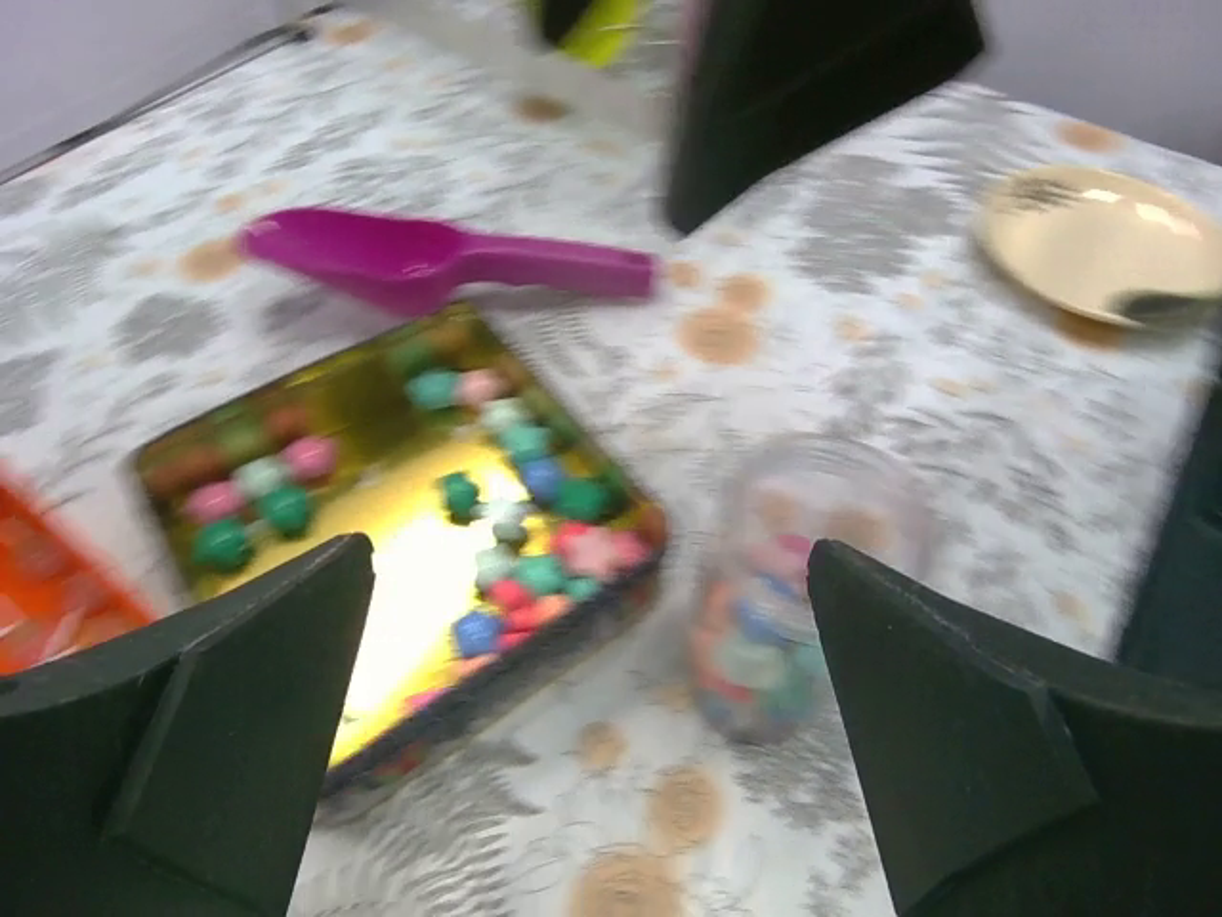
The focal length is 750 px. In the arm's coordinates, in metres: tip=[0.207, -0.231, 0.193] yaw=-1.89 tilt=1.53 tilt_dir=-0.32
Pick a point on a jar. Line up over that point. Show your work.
Jar: pixel (799, 491)
Going straight down, the gripper lands at: (579, 787)
Error right in the image ≈ 0.066 m
Error up in the image ≈ 0.059 m
Image right, in the arm's axes = (cos(yaw), sin(yaw)) = (cos(-1.89), sin(-1.89)) = (-0.314, -0.949)
Image up, in the arm's axes = (-sin(yaw), cos(yaw)) = (0.949, -0.314)
Move = error right * image right + error up * image up = 0.066 * (-0.314, -0.949) + 0.059 * (0.949, -0.314) = (0.035, -0.081) m
Goal = tip + move = (0.207, -0.231) + (0.035, -0.081) = (0.242, -0.312) m
Length of the move = sqrt(0.035^2 + (-0.081)^2) = 0.088 m
Lined up before the move (within 0.02 m)? 0.088 >= 0.02, so no
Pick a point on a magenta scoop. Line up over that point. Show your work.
Magenta scoop: pixel (401, 266)
Going straight down, the gripper lands at: (579, 787)
Error right in the image ≈ -0.107 m
Error up in the image ≈ 0.268 m
Image right, in the arm's axes = (cos(yaw), sin(yaw)) = (cos(-1.89), sin(-1.89)) = (-0.314, -0.949)
Image up, in the arm's axes = (-sin(yaw), cos(yaw)) = (0.949, -0.314)
Move = error right * image right + error up * image up = -0.107 * (-0.314, -0.949) + 0.268 * (0.949, -0.314) = (0.288, 0.017) m
Goal = tip + move = (0.207, -0.231) + (0.288, 0.017) = (0.495, -0.214) m
Length of the move = sqrt(0.288^2 + 0.017^2) = 0.289 m
Lined up before the move (within 0.02 m)? 0.289 >= 0.02, so no
